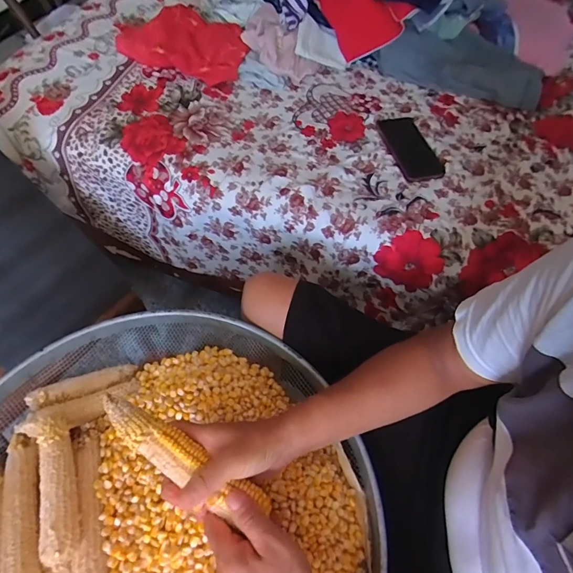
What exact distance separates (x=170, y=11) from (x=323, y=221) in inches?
22.99

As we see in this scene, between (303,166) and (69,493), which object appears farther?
(303,166)

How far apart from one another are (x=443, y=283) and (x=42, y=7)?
144.7 cm

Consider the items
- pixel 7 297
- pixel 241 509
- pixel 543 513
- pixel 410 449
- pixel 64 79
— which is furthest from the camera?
pixel 64 79

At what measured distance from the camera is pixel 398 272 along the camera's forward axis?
642mm

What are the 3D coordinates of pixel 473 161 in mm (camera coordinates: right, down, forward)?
(359, -240, 724)

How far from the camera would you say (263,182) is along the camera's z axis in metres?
0.644

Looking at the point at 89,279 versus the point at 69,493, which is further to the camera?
the point at 89,279

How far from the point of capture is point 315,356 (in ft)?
1.682

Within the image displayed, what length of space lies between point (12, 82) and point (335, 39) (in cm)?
67.1

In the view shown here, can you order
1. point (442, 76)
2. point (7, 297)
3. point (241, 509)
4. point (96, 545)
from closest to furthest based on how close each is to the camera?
point (241, 509)
point (96, 545)
point (7, 297)
point (442, 76)

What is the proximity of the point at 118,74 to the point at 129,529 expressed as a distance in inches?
31.31

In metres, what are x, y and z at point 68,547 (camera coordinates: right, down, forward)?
(-0.216, 0.258, 0.373)

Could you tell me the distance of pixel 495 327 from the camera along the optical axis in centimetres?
34.4

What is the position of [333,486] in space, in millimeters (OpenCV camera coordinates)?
(56, 238, 447)

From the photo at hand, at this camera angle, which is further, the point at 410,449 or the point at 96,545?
the point at 410,449

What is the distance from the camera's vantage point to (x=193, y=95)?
0.753 m

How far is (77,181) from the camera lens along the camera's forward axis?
72.4 centimetres

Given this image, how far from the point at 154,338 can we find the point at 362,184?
0.433 m

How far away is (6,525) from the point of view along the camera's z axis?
15.65 inches

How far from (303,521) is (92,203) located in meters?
0.686

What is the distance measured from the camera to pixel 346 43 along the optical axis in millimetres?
870

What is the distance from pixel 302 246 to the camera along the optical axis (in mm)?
681
